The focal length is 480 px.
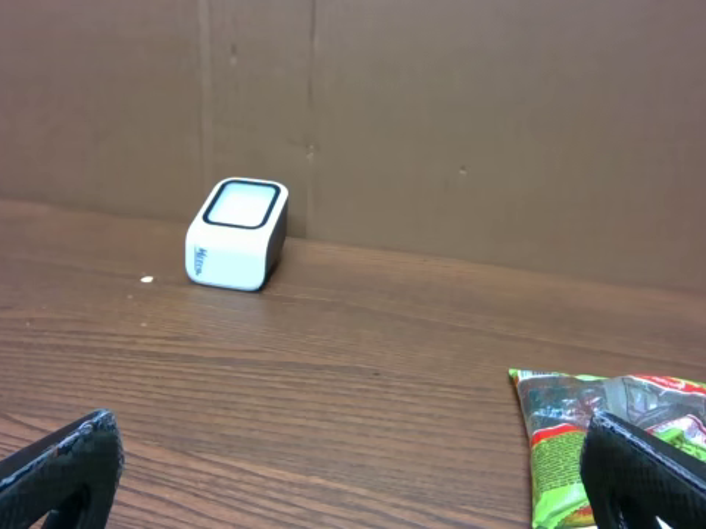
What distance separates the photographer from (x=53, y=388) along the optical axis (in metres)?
0.359

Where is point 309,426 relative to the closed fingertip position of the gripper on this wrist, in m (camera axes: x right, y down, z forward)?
(-0.030, 0.083, 0.250)

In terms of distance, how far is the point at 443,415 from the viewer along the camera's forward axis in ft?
1.201

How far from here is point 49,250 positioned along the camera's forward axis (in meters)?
0.570

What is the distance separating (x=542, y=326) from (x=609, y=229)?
17.9 centimetres

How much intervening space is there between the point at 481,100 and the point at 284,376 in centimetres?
38.0

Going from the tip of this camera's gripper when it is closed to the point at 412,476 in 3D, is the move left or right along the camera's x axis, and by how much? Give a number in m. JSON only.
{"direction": "right", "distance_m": 0.040}

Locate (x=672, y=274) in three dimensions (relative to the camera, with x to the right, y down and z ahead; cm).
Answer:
(39.2, 1.2, 58.4)

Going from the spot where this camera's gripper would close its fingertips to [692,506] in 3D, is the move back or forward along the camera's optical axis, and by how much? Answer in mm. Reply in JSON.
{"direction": "back", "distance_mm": 29}

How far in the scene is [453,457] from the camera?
329 mm

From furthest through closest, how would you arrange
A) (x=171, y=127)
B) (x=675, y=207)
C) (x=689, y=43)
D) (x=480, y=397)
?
(x=171, y=127) → (x=675, y=207) → (x=689, y=43) → (x=480, y=397)

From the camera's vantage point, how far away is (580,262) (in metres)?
0.600

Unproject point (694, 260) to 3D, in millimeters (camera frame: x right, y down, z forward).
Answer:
(412, -4, 574)

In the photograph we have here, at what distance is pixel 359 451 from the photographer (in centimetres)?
32.7

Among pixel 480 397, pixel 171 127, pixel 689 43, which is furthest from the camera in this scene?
pixel 171 127

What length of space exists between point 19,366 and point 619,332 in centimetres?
55.5

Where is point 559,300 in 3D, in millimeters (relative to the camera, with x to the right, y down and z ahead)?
(236, 41, 546)

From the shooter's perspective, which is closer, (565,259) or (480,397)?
(480,397)

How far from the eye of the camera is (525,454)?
33.5 centimetres

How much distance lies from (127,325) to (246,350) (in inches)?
4.67

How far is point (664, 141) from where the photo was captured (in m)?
0.529

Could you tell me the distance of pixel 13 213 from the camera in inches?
26.10

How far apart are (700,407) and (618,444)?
0.305m

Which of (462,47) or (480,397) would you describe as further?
(462,47)

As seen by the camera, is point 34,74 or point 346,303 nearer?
point 346,303

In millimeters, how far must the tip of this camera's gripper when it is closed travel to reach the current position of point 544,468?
252

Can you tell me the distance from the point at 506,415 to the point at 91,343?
1.159ft
